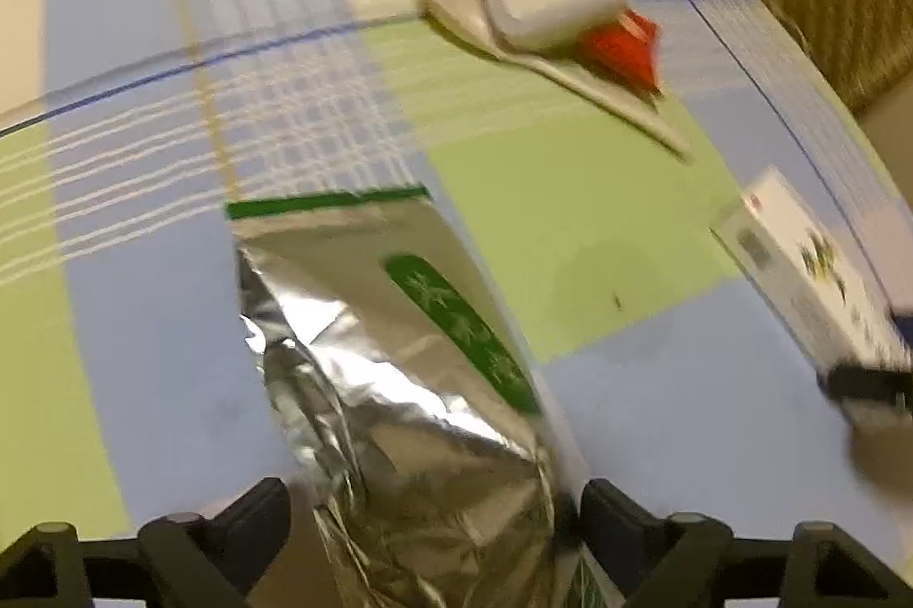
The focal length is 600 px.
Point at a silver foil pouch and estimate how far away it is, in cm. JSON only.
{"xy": [395, 380], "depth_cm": 13.1}
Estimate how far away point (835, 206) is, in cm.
28.4
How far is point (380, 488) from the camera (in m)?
0.124
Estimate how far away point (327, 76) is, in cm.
23.5
